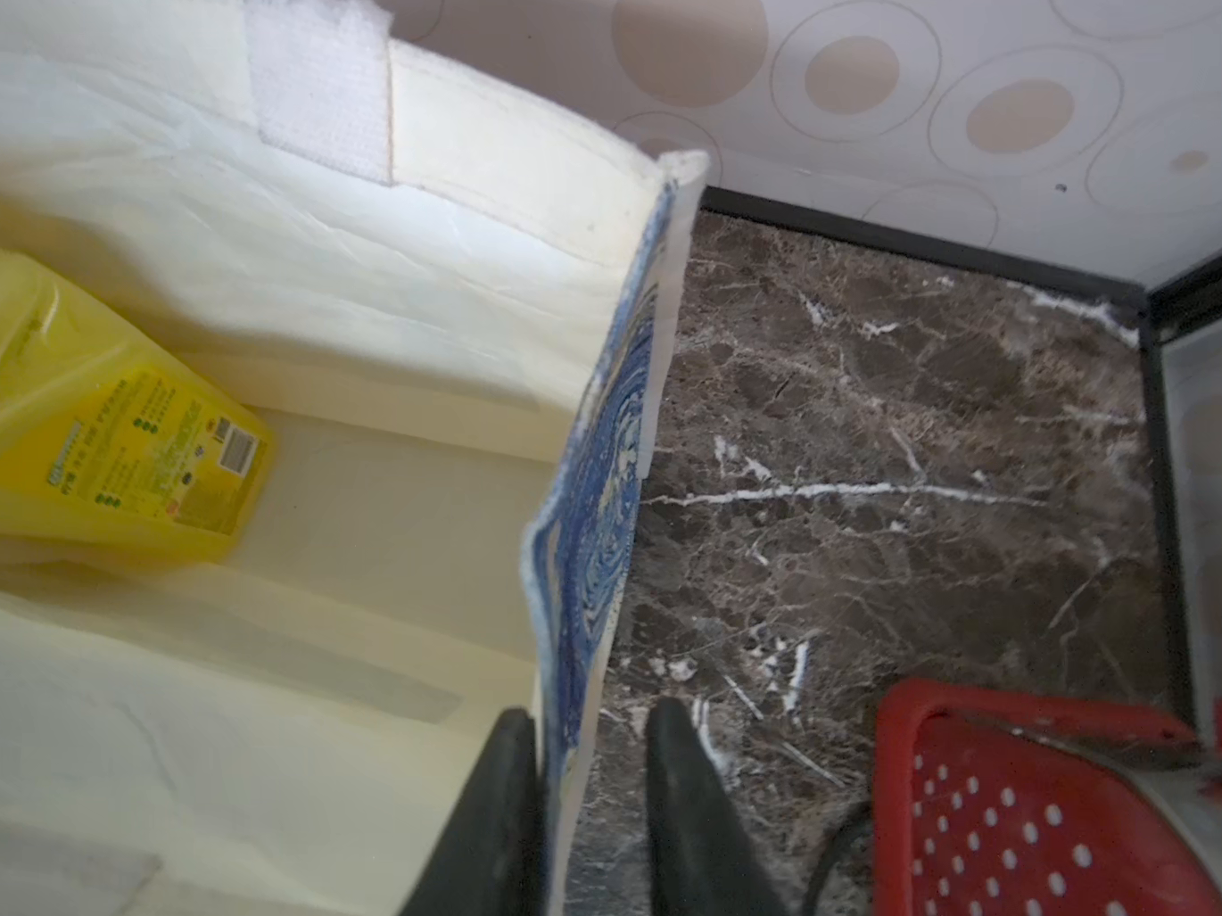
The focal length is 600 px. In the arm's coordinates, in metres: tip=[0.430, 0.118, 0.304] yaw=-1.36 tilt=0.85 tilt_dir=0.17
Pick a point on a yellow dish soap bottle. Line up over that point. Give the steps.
Yellow dish soap bottle: at (60, 417)
Spot straight below the gripper: (593, 736)
Offset right in the picture ~ -0.206 m
Offset up in the picture ~ 0.091 m
Picture right, in the arm's axes = (cos(yaw), sin(yaw)) = (cos(-1.36), sin(-1.36)) = (0.209, -0.978)
Picture up, in the arm's axes = (-sin(yaw), cos(yaw)) = (0.978, 0.209)
Move = offset right * picture right + offset up * picture up = -0.206 * (0.209, -0.978) + 0.091 * (0.978, 0.209) = (0.046, 0.220) m
Goal = tip + move = (0.430, 0.118) + (0.046, 0.220) = (0.476, 0.338) m
Length of the move = sqrt(0.046**2 + 0.220**2) = 0.225 m
Lined up before the move (within 0.02 m)? 0.225 >= 0.02, so no
